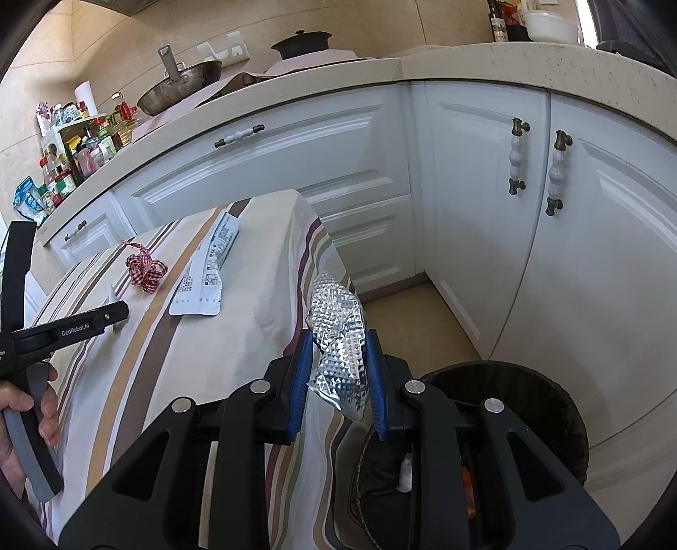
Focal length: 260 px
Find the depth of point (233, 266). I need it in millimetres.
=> 222
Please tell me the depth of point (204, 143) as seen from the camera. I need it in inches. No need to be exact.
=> 19
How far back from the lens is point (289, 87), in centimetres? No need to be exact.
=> 45
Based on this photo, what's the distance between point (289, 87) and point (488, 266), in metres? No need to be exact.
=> 0.57
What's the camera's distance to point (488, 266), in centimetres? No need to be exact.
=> 49
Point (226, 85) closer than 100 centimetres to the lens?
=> Yes
